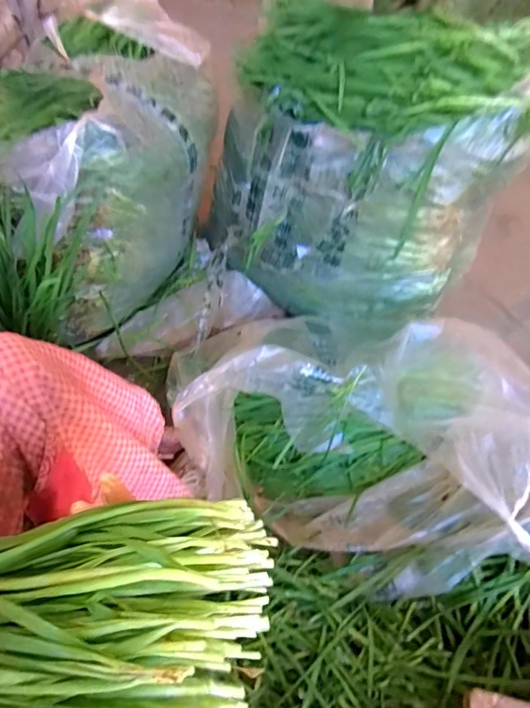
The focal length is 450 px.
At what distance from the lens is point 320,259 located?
34.33 inches

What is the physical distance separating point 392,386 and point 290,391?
17.7 cm

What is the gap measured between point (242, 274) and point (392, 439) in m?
0.42

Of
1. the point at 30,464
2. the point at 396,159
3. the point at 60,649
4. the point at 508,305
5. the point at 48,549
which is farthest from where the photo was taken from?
the point at 508,305

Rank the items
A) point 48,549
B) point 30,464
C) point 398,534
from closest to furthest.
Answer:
1. point 48,549
2. point 30,464
3. point 398,534

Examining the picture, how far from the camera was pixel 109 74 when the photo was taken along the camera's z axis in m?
0.75

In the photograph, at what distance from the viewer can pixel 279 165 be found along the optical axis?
0.77m

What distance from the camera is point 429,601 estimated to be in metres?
0.63

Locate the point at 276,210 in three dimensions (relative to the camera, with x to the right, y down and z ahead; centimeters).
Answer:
(1.8, -24.7, 81.1)

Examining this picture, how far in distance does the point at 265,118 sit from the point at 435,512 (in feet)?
2.11

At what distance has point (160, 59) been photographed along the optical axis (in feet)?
2.60

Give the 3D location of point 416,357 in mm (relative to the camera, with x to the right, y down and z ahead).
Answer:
(248, 9, 774)

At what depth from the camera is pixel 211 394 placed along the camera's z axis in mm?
630

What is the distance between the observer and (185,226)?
908 mm

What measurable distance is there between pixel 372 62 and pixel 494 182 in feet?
0.89

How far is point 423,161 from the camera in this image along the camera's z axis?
718 mm

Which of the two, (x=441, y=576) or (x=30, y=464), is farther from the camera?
(x=441, y=576)

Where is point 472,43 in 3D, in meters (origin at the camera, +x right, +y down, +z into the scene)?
(0.297, -0.447, 0.717)

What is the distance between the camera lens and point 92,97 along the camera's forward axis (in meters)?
0.68

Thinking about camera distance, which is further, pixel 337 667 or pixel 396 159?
pixel 396 159

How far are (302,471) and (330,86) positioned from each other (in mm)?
604

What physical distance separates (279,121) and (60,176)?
1.146ft

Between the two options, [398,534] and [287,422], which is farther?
[287,422]
